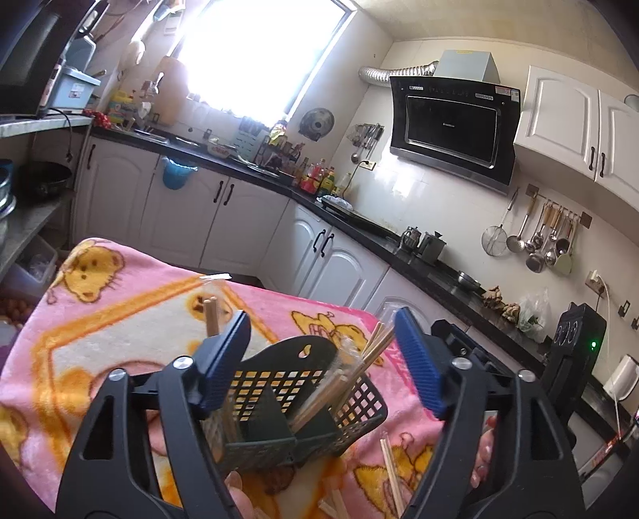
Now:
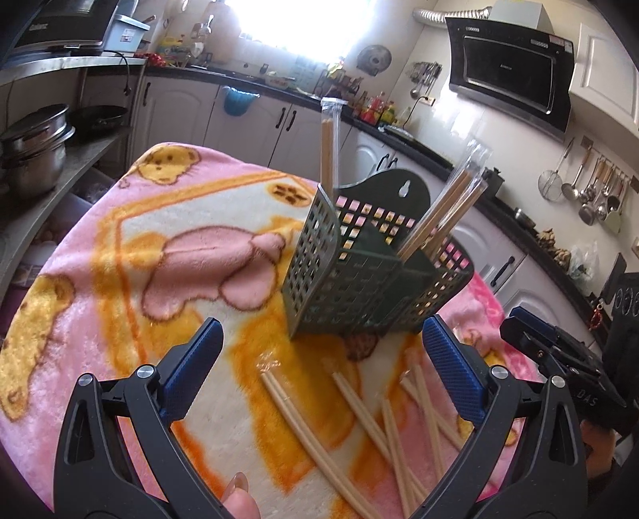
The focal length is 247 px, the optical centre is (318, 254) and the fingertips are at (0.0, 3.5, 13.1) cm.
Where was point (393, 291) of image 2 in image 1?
[297, 448]
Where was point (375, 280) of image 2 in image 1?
[273, 450]
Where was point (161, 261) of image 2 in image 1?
[89, 408]
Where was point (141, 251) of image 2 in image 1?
[71, 392]
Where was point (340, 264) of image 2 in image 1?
[230, 453]
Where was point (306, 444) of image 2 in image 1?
out of view
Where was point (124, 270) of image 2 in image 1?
[61, 414]
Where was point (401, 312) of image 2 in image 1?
[313, 452]
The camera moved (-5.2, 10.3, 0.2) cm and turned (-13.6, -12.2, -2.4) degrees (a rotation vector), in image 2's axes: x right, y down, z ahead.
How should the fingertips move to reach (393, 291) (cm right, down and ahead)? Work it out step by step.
In image 1: (297, 448)
Lens distortion: too large to triangulate
Depth by eye ≈ 22.0 cm
Right of the camera ≈ 6.9 cm
Down from the camera ≈ 3.4 cm
From the fingertips = (right, down, depth) - fingertips = (6.9, 3.4, 22.0) - (0.0, 3.5, 13.1) = (6.9, -0.1, 8.9) cm
Between the fingers? no
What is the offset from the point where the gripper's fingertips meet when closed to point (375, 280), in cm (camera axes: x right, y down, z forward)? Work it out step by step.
In image 1: (273, 450)
Lens distortion: too large to triangulate
Depth by eye ≈ 19.6 cm
Right of the camera = (x - centre x) * depth / focal length = (375 - 318) * 19.6 / 247 = 4.5 cm
Down from the camera = (y - centre y) * depth / focal length = (280 - 254) * 19.6 / 247 = 2.1 cm
From the fingertips = (right, down, depth) - fingertips = (4.5, 2.1, 19.6) - (0.0, 3.5, 13.1) = (4.5, -1.4, 6.5) cm
Between the fingers? no
